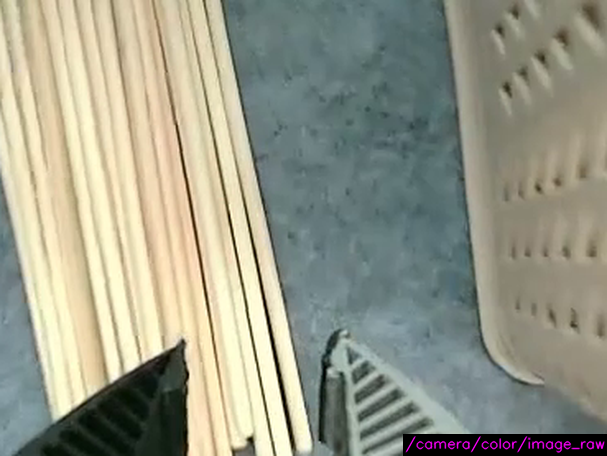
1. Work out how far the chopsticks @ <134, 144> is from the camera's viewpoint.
Approximately 24.9 centimetres
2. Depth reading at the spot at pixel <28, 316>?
Approximately 24.7 centimetres
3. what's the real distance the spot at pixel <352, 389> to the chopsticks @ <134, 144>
Approximately 16.2 centimetres
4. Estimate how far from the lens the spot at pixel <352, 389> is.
Approximately 11.1 centimetres
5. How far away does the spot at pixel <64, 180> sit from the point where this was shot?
Approximately 24.8 centimetres
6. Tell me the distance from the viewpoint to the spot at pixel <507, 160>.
Approximately 20.9 centimetres
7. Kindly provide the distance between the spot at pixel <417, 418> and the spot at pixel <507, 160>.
Approximately 12.0 centimetres
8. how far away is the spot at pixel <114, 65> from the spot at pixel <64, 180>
Approximately 4.2 centimetres
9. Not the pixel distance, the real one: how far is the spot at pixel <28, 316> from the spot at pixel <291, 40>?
Approximately 12.9 centimetres
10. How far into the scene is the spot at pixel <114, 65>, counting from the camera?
Approximately 24.8 centimetres
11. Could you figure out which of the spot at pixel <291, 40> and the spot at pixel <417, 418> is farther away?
The spot at pixel <291, 40>
